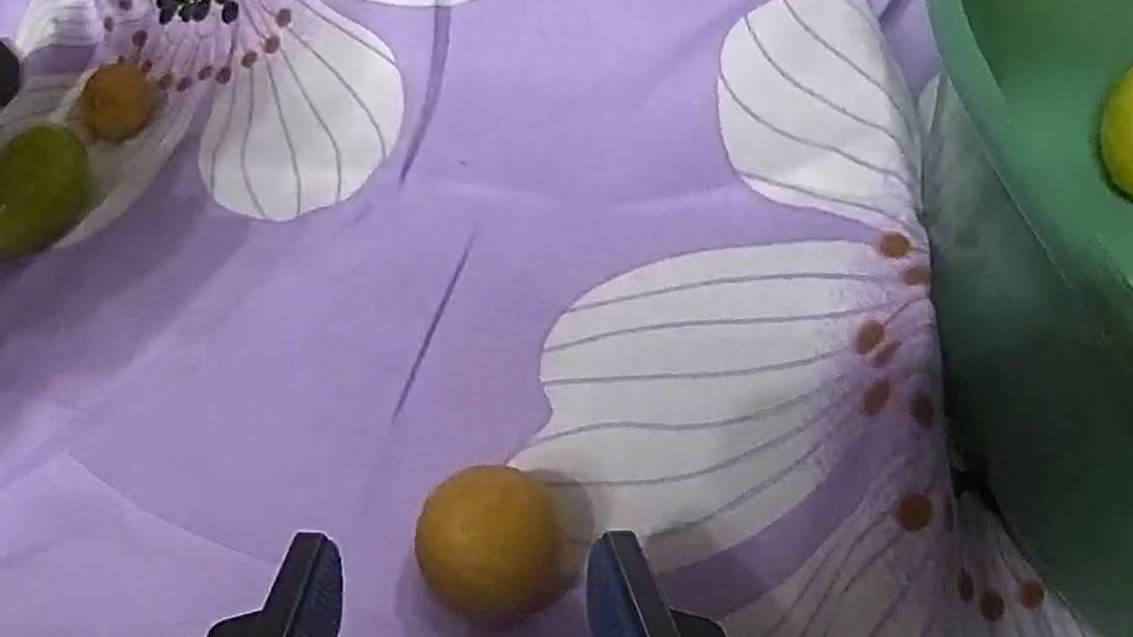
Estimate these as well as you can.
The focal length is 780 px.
### The yellow-brown round fruit width?
2.7 centimeters or so.

### So which is further, the yellow-brown round fruit or the green bowl?
Probably the yellow-brown round fruit.

